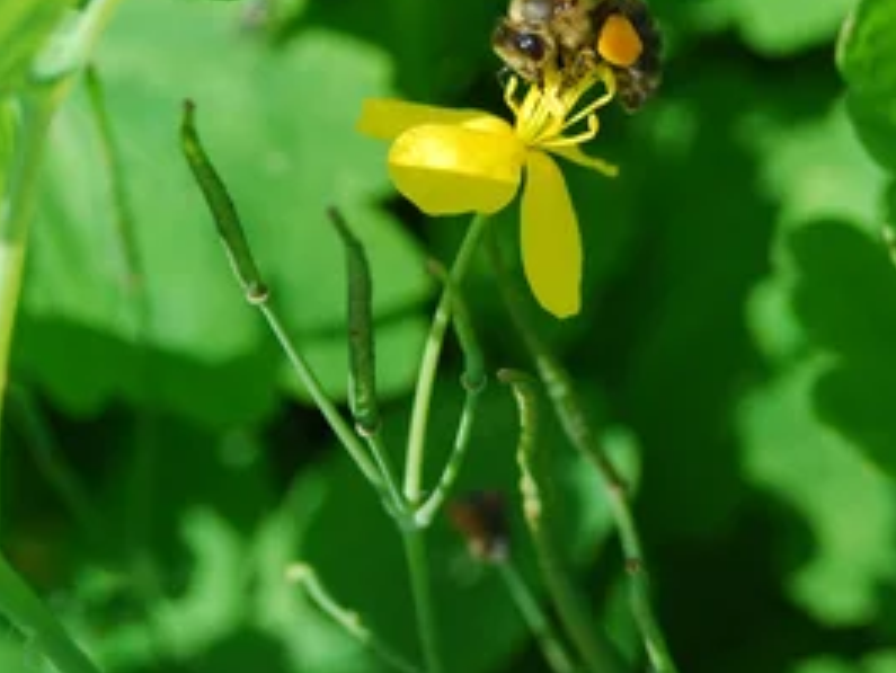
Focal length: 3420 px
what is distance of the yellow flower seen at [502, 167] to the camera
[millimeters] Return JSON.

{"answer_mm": 234}

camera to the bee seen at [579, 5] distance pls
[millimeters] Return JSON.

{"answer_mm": 263}

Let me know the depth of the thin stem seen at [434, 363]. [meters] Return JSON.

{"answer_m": 0.234}

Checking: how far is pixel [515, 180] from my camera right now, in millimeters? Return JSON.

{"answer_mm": 234}

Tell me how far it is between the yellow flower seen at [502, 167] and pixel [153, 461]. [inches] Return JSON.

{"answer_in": 3.7}

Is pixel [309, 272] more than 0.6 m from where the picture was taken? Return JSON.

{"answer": false}

